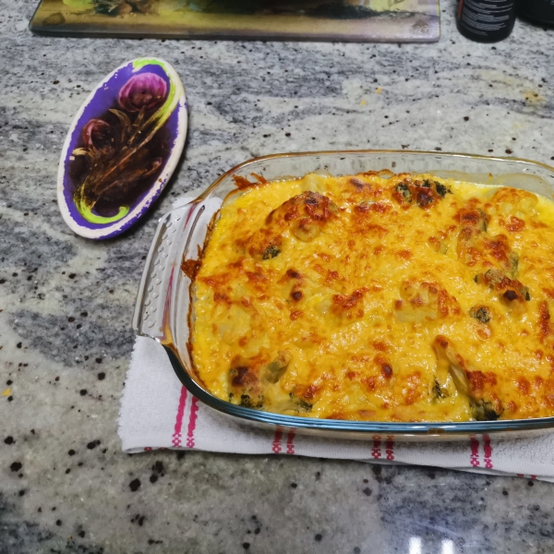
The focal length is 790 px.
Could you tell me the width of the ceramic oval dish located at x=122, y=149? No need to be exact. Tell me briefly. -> Best guess: 4 inches.
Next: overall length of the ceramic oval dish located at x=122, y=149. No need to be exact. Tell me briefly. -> It comes to about 6 inches.
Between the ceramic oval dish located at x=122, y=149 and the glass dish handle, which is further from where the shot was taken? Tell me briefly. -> The more distant is the ceramic oval dish.
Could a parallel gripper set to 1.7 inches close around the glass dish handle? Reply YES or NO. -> YES
